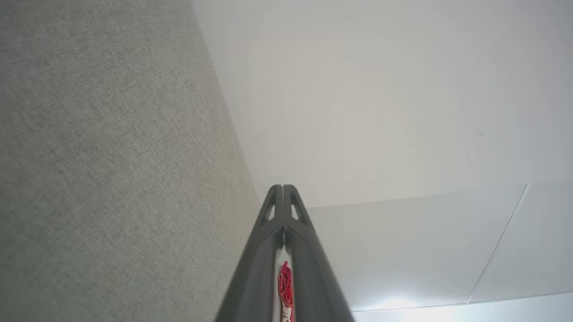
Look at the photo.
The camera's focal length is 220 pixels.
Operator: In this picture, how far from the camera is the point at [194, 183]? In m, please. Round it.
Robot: about 0.24 metres
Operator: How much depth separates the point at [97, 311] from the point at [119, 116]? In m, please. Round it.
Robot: about 0.03 metres
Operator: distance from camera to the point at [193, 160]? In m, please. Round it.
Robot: about 0.25 metres
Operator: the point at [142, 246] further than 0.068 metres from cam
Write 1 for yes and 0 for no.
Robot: 1
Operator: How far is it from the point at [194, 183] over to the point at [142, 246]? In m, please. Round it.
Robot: about 0.09 metres
